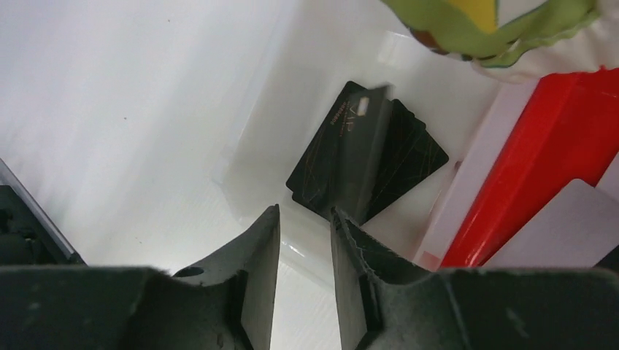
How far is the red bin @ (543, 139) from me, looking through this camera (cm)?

11.4 cm

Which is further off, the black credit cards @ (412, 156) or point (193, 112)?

point (193, 112)

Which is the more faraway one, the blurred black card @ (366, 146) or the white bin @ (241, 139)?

the blurred black card

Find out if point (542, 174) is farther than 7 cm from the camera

yes

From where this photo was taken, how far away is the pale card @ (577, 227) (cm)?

16.7 cm

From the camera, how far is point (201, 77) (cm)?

27.5 cm

